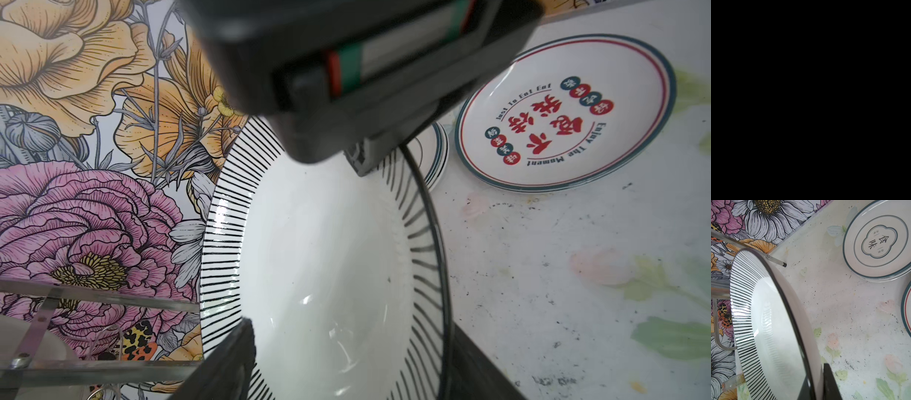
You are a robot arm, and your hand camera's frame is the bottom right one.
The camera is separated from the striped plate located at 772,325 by 0.165 m.
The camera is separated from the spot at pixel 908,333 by 0.216 m.
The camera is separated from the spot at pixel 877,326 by 0.275 m.
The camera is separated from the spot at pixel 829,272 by 0.373 m.
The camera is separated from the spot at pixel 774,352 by 0.175 m.
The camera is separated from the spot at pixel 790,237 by 0.498 m.
